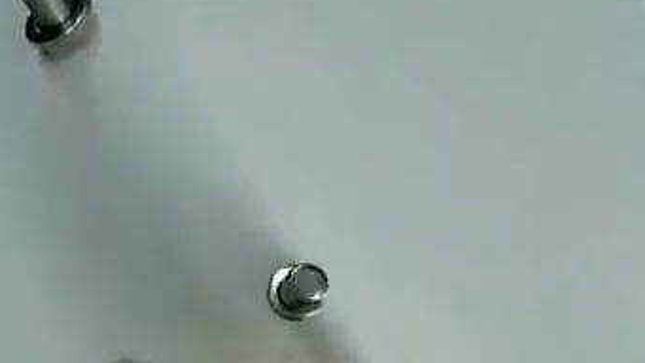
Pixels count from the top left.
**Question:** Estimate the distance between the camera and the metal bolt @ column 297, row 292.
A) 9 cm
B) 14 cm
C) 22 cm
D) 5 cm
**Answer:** B

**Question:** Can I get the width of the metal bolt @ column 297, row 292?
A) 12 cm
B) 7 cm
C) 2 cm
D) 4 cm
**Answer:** C

